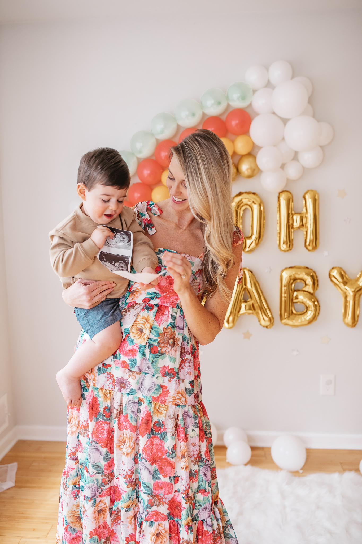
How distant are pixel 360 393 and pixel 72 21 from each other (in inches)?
114

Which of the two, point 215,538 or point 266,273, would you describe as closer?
point 215,538

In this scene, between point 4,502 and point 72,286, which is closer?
point 72,286

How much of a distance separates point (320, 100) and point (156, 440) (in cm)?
210

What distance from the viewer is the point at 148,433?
1.33m

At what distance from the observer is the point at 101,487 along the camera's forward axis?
1376 mm

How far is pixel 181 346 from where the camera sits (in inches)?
55.8

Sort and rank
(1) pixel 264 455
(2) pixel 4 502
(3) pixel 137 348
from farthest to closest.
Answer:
(1) pixel 264 455
(2) pixel 4 502
(3) pixel 137 348

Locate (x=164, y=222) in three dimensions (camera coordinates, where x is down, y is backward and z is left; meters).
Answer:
(-0.19, -1.53, 0.06)

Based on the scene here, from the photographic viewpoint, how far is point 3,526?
78.6 inches

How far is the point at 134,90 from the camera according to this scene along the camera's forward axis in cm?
245

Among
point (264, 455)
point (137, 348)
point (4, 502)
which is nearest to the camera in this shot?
point (137, 348)

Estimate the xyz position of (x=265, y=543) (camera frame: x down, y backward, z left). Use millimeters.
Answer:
(1243, -1864, -390)

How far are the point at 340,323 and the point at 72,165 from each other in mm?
1959

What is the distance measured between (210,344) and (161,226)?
129 centimetres

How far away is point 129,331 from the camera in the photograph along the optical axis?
1.38 metres

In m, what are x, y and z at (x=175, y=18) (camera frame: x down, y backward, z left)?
(-1.48, -2.37, 0.03)

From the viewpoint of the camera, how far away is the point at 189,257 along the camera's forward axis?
1.47m

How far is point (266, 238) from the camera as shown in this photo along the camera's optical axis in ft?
8.27

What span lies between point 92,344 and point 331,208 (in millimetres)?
1775

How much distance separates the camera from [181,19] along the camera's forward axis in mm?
2367

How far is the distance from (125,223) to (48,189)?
133 centimetres

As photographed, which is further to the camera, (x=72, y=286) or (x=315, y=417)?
(x=315, y=417)
